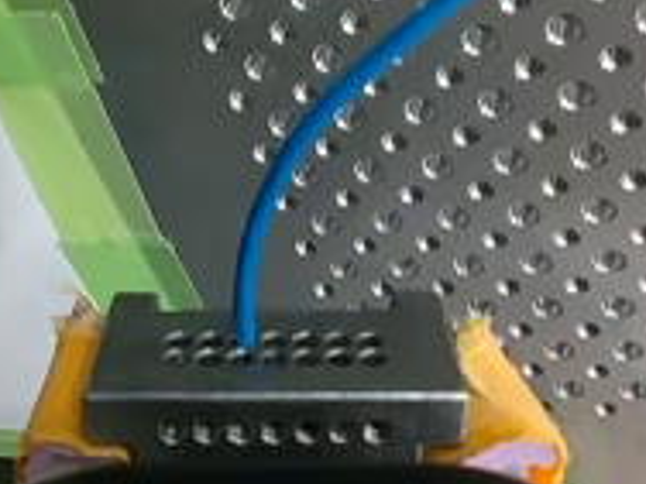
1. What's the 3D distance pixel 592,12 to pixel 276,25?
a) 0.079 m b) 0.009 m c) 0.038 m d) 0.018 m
a
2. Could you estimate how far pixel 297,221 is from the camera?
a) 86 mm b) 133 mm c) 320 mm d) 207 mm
c
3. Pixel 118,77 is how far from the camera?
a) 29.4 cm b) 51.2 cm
a
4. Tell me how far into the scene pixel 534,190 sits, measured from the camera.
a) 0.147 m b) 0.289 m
b
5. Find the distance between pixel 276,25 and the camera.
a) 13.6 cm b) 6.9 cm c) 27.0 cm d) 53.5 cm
c
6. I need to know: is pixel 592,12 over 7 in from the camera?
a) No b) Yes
b
